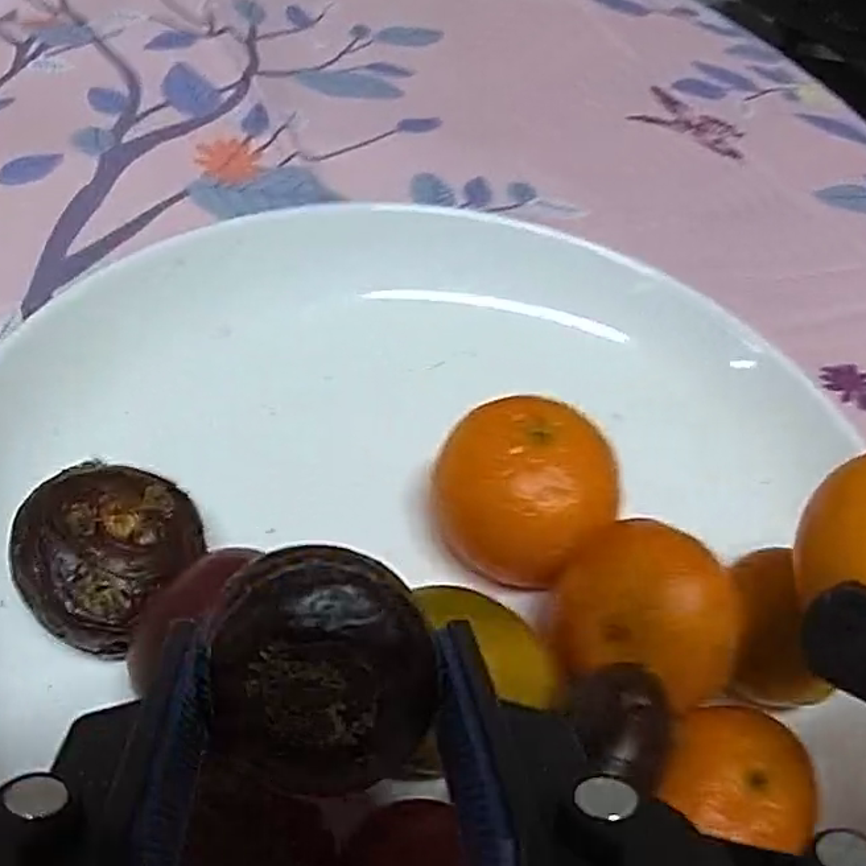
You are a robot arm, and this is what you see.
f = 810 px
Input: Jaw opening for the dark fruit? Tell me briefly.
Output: Just about 0.030 m.
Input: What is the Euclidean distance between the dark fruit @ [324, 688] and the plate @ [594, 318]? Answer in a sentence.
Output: That's roughly 0.183 m.
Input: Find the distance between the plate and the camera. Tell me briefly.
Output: Around 0.245 m.
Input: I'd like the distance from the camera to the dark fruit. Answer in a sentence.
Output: It's roughly 0.101 m from the lens.
